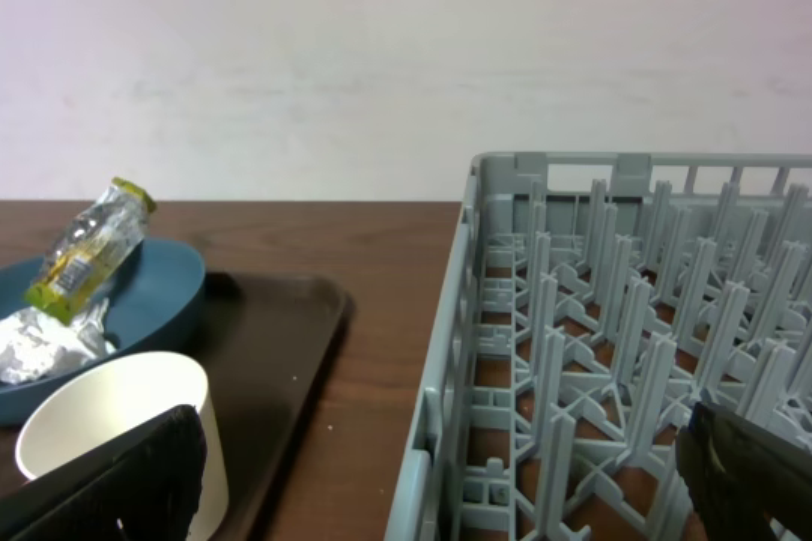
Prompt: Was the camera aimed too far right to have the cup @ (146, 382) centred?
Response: Yes

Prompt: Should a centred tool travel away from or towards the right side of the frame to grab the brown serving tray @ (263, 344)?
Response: Away from

